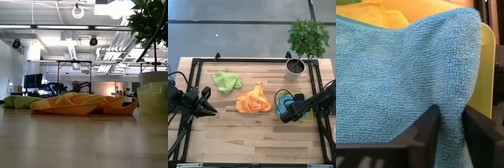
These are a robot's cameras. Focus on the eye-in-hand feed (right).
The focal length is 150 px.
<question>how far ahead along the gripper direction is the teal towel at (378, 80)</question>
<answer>3.0 centimeters ahead.</answer>
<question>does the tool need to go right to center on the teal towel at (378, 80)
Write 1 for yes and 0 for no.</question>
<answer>0</answer>
